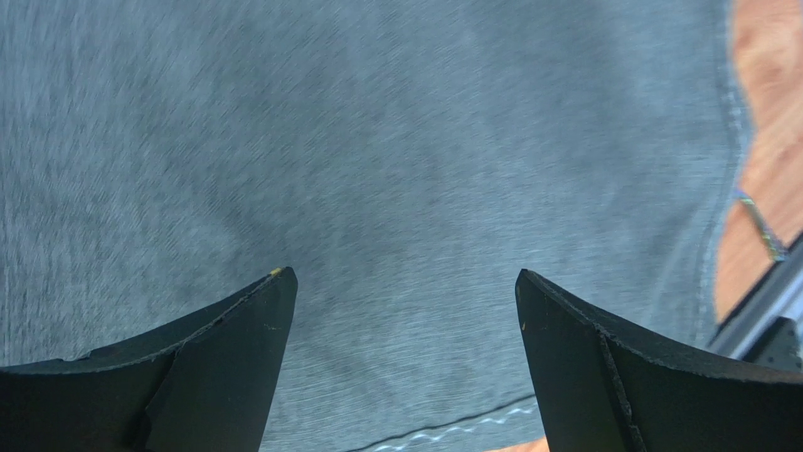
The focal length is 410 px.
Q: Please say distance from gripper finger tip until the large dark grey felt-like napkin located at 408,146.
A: From the end effector fingertips to the large dark grey felt-like napkin located at 408,146 it is 8 centimeters.
